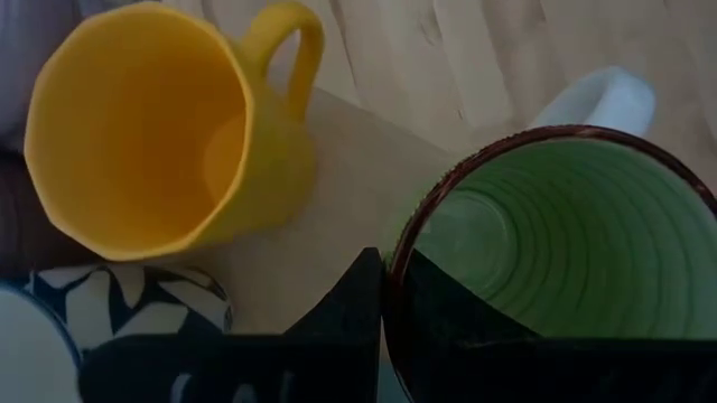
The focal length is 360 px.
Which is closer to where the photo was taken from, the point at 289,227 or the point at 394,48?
The point at 289,227.

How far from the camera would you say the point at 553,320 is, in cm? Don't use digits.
Thirteen centimetres.

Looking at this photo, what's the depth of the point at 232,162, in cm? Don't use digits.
Twenty-one centimetres.

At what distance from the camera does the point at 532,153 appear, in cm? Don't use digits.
Ten centimetres.

